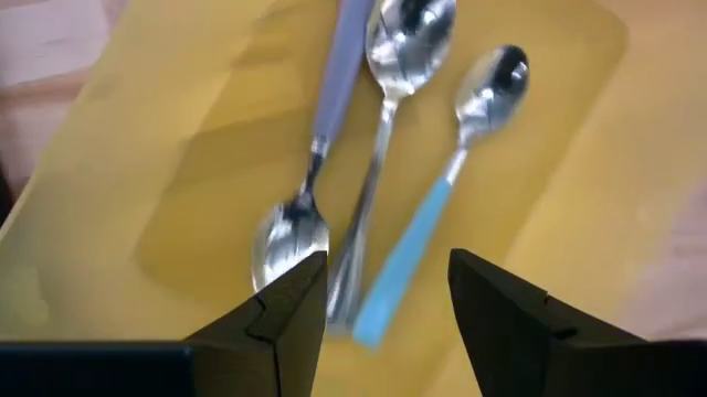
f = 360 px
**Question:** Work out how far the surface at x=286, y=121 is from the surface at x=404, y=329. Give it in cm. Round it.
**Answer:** 12cm

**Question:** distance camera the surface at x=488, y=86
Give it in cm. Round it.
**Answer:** 16cm

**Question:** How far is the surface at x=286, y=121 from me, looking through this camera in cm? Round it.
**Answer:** 17cm

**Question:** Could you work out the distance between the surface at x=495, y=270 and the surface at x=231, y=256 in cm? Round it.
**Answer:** 13cm

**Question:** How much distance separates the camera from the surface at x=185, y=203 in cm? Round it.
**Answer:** 17cm

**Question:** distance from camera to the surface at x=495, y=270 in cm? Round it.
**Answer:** 9cm

